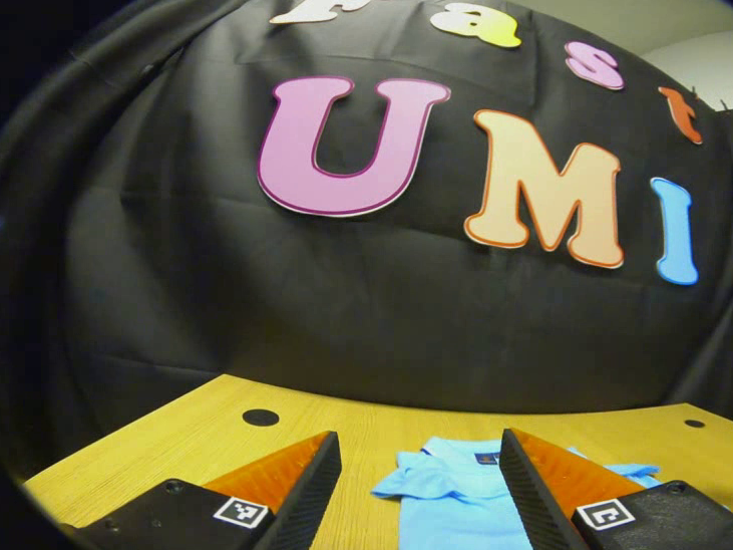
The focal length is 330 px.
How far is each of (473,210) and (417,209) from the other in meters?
0.095

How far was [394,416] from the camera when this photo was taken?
0.485m

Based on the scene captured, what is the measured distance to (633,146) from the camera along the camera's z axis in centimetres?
49.4

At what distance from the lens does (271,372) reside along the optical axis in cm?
55.4

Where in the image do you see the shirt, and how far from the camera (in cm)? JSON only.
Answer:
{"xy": [456, 535], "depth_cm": 18.8}

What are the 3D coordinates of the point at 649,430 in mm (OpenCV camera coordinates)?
(529, 332, 362)

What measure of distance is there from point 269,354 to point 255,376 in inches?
2.57

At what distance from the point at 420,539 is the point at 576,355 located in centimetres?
46.7

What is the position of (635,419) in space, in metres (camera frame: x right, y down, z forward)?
(0.542, 0.332, 0.421)

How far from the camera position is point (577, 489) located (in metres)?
0.065

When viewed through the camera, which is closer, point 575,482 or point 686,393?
point 575,482

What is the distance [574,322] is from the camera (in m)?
0.485

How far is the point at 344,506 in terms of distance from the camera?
0.236 meters

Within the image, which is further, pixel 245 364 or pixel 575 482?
pixel 245 364

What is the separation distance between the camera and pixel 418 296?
0.518 m

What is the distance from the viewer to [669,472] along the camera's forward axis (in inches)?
8.10

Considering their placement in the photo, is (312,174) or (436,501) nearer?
(436,501)

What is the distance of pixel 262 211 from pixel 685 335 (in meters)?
0.935
